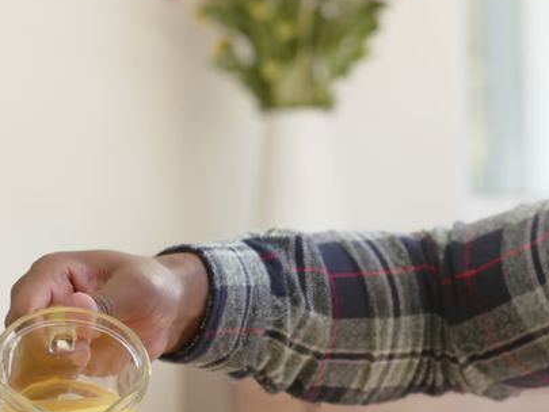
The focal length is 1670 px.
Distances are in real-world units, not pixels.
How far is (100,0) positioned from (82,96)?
17 cm

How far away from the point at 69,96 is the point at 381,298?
1437mm

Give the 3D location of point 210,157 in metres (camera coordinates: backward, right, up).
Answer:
(-2.96, -0.11, 0.09)

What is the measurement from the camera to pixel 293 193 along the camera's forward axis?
280cm

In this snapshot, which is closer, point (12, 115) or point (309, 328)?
point (309, 328)

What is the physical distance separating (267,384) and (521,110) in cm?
184

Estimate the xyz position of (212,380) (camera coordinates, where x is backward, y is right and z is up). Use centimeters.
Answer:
(-291, -11, -30)

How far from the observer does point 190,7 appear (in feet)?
9.66

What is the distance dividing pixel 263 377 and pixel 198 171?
1516mm

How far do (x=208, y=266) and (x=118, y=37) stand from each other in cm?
156

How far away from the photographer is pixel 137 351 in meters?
1.08

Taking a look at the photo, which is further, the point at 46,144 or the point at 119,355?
the point at 46,144

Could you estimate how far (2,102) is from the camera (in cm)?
275

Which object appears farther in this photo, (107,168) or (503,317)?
(107,168)

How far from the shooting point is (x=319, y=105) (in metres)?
2.87

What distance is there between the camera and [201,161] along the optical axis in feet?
9.67

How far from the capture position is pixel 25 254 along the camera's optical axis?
109 inches

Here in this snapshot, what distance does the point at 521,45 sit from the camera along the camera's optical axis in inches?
125

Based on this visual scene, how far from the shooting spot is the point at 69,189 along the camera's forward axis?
2.82m

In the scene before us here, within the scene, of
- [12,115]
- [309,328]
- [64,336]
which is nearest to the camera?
[64,336]

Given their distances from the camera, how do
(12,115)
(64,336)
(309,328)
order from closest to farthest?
(64,336), (309,328), (12,115)

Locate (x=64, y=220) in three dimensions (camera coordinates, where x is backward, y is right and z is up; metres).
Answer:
(-2.82, -0.35, -0.02)

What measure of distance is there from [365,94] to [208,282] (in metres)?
1.71
